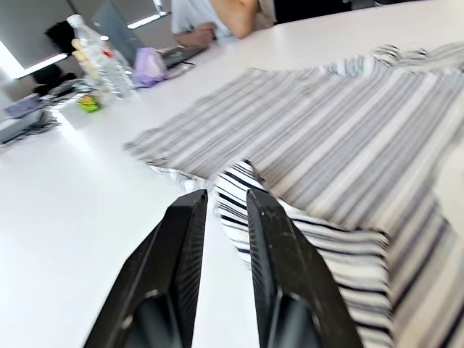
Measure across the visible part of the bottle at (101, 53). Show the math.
Physical size: about 7.5 cm
Edge pixels: (89, 62), (110, 47)
Apparent size = sqrt((110 - 89)^2 + (62 - 47)^2) = 26 px
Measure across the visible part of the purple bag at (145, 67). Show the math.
Physical size: about 10.4 cm
Edge pixels: (134, 67), (165, 67)
Apparent size = 165 - 134 = 31 px
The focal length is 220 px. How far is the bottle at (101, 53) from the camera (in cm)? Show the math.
Depth = focal length * physical size / apparent size = 220 * 7.5 / 26 = 63.5 cm
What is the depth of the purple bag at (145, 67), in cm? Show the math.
Depth = focal length * physical size / apparent size = 220 * 10.4 / 31 = 73.8 cm
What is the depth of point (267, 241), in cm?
6.2
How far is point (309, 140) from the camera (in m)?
0.24
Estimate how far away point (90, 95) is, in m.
0.67
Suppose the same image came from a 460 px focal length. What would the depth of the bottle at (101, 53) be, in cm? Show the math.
Depth = focal length * physical size / apparent size = 460 * 7.5 / 26 = 132.7 cm
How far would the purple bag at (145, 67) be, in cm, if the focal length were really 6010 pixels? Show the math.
Depth = focal length * physical size / apparent size = 6010 * 10.4 / 31 = 2016.3 cm
